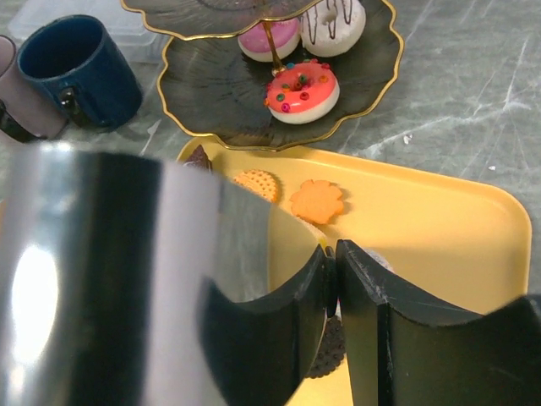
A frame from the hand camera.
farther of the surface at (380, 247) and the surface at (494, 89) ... The surface at (494, 89).
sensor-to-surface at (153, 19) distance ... 10.5 inches.
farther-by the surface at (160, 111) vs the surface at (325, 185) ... 3.9 inches.
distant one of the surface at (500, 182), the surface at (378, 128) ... The surface at (378, 128).
